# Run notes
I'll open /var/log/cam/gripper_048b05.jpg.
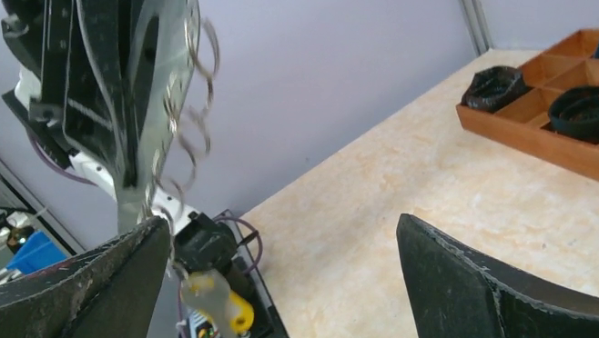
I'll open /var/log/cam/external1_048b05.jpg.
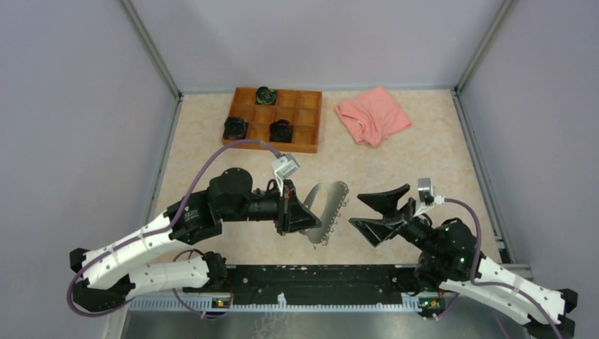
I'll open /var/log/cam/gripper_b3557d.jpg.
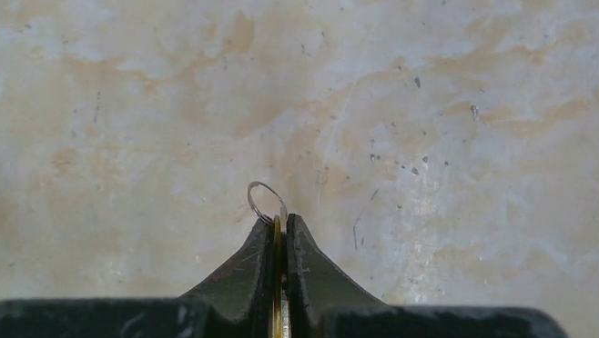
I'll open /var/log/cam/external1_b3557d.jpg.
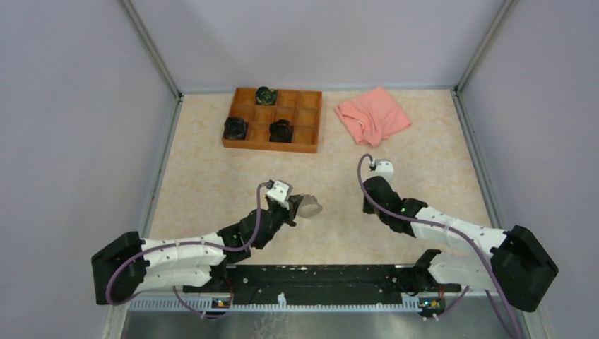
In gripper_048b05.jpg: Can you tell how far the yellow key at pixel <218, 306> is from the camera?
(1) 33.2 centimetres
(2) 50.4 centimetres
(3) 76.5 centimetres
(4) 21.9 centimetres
(2) 50.4 centimetres
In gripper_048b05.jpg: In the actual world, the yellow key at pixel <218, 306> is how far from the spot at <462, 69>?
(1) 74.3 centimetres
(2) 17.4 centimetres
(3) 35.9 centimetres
(1) 74.3 centimetres
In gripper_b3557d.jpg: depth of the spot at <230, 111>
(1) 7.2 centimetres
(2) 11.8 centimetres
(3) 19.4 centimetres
(3) 19.4 centimetres
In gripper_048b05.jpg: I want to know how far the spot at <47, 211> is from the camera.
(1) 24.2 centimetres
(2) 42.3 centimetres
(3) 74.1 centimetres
(3) 74.1 centimetres
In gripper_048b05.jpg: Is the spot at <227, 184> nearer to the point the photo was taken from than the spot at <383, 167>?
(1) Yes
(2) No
(2) No
